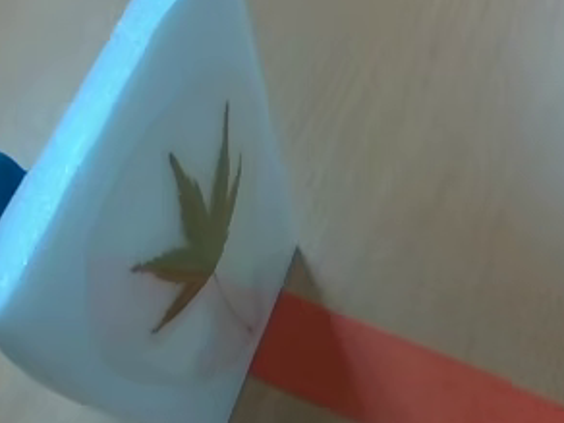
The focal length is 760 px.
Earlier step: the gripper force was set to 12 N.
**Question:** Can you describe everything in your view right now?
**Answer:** I see a pale, whitish object with a pointed leaf design on it, lit bluish along one edge. A flat red strip lies across a light wood-coloured surface at the lower right. A small piece of something dark blue shows at the left edge.

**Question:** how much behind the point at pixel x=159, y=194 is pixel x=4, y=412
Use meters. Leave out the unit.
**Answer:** 0.066

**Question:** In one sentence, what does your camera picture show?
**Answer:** It shows a close-up of a pale object decorated with a leaf, over a light wood-coloured surface with a red strip on it.

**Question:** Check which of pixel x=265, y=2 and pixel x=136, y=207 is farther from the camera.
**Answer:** pixel x=265, y=2

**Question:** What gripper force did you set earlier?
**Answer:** 12 N

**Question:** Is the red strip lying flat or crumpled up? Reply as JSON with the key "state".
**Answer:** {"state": "flat"}

